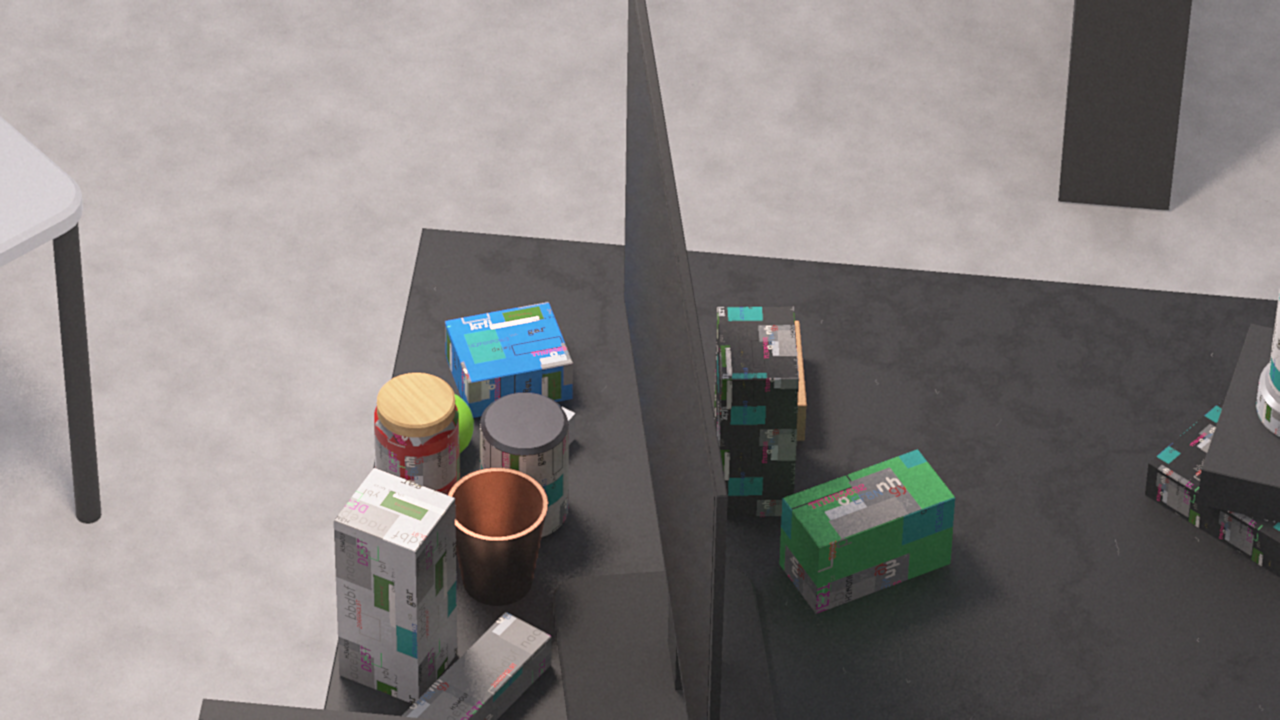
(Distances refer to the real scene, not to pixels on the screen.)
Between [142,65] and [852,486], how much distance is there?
80.53 inches

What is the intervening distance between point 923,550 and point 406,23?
203.3 centimetres

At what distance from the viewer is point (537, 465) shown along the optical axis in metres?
4.51

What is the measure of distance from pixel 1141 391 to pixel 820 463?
297 millimetres

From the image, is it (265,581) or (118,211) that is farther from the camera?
(118,211)

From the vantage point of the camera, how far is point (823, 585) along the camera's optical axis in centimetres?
450.2

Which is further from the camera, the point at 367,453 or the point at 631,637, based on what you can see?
the point at 367,453

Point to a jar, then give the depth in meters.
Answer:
(418, 431), 4.478 meters

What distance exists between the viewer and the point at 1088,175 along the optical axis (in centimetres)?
617.4

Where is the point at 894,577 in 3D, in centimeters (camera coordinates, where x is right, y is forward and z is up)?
(21.4, 454.2, -18.3)

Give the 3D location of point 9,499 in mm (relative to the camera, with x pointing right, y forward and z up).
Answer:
(-682, 5846, -151)

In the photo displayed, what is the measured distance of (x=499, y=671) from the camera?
4424mm

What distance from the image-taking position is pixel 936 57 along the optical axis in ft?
20.97

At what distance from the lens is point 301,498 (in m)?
5.85

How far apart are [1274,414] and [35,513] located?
5.746 feet

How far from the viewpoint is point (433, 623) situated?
4.41 m

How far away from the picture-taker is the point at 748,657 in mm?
4473

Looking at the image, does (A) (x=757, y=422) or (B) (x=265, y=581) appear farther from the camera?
(B) (x=265, y=581)
